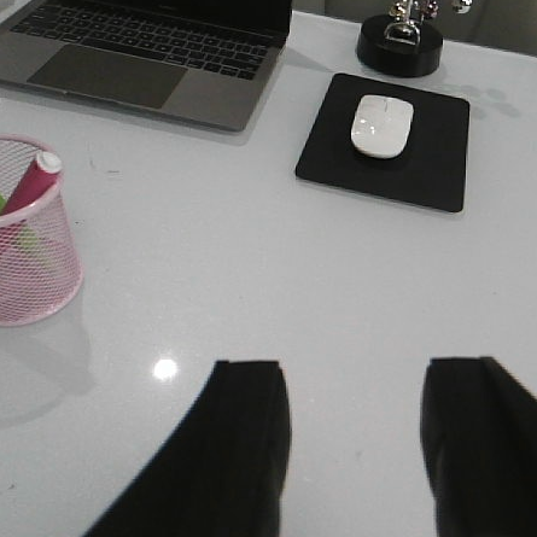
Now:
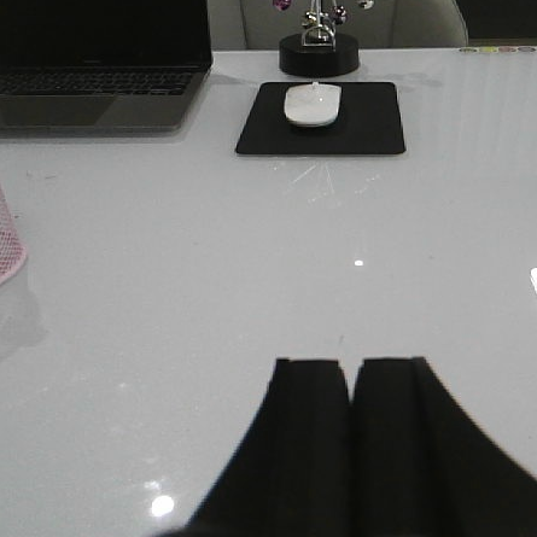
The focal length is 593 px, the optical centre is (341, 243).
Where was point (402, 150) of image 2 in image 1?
[459, 208]
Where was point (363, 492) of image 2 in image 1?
on the gripper
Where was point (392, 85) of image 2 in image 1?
[467, 105]
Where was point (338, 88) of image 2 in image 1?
[411, 109]
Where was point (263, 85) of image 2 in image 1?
[336, 76]
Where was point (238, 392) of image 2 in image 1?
hidden
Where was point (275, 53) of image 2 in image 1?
[355, 28]
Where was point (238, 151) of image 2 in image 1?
[297, 173]
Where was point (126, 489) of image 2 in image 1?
out of view
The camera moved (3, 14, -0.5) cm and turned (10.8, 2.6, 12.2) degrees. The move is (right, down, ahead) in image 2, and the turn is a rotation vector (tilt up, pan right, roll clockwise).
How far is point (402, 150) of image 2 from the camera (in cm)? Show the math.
Same point in image 1: (459, 208)
Lens distortion: small
Without the rotation = (459, 208) rotated by (-10.8, -2.6, -12.2) degrees = (434, 298)
Disparity in y = 298 - 150 = 148 px
Pixels from centre = 298 - 243 = 55 px
Depth = (focal length × move down - pixels from centre × move ahead) / disparity = (593 × 14 - 55 × (-0.5)) / 148 = (8302 - (-27.5)) / 148 = 8329.5 / 148 = 56.3 cm
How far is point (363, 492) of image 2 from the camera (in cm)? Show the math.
Same point in image 1: it moves with the camera, so can't triangulate
Depth ≈ 8.2 cm
